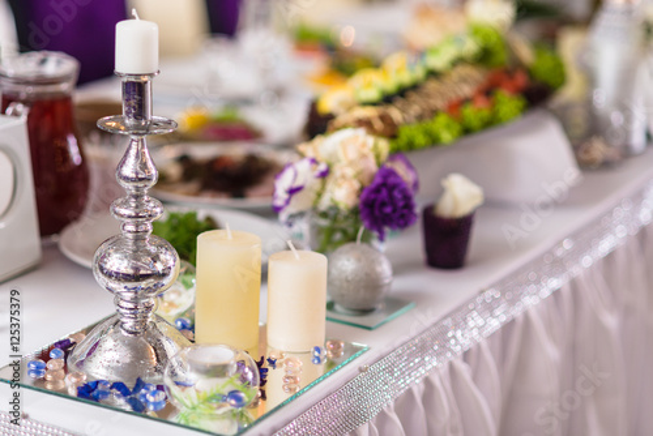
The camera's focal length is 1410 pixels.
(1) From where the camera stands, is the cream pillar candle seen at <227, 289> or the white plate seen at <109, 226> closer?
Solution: cream pillar candle
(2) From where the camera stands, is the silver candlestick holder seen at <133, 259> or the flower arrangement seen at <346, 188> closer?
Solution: silver candlestick holder
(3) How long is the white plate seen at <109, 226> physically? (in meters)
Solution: 0.28
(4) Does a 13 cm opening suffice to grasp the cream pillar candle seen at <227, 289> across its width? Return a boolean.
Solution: True
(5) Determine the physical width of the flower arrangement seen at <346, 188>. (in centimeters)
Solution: 17
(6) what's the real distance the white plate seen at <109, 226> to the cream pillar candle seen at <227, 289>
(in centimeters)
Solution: 38
